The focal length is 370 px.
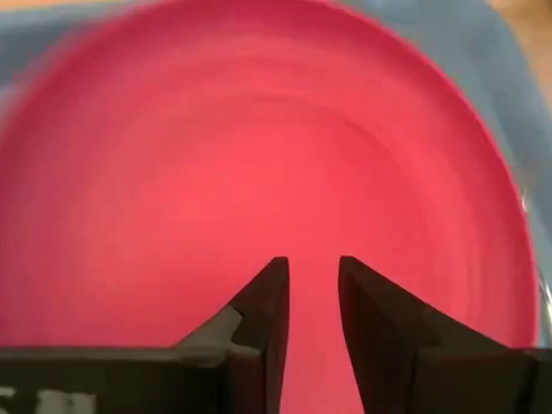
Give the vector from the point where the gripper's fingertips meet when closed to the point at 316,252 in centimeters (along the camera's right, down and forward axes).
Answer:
(1.1, 0.4, 8.5)

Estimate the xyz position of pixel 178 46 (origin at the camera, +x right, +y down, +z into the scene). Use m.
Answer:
(-0.048, -0.079, 0.183)

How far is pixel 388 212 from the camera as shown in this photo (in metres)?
0.209

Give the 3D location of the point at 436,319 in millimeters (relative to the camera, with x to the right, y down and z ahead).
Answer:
(29, 21, 68)

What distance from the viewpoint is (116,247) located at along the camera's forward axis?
168mm

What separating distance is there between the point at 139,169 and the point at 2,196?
0.054 metres

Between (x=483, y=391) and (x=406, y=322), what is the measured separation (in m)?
0.025

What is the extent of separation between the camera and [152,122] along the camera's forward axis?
18.1 centimetres

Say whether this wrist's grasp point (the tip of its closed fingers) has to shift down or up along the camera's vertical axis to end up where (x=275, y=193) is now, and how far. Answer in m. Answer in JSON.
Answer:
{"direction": "up", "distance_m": 0.027}

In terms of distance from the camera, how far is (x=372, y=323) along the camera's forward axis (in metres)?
0.073

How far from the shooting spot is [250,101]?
200 millimetres

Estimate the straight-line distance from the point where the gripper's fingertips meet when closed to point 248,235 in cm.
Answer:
8.1

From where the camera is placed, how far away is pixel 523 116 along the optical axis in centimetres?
26.7

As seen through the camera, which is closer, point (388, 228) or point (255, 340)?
point (255, 340)

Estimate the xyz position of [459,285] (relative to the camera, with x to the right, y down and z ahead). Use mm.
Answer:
(102, 44, 206)

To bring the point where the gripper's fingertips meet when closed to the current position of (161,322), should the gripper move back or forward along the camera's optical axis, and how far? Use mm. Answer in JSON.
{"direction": "forward", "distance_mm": 60}

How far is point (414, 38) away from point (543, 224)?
16.0 centimetres

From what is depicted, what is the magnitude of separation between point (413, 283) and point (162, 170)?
0.145 metres

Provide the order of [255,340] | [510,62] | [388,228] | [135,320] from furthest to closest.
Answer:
[510,62], [388,228], [135,320], [255,340]

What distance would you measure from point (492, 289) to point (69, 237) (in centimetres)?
21.7

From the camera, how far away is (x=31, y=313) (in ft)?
0.475

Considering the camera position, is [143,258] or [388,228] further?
[388,228]

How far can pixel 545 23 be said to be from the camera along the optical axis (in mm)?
327

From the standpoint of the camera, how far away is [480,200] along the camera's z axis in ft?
0.696

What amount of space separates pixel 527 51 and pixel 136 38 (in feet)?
1.027

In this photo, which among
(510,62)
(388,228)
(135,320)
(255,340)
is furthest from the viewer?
(510,62)
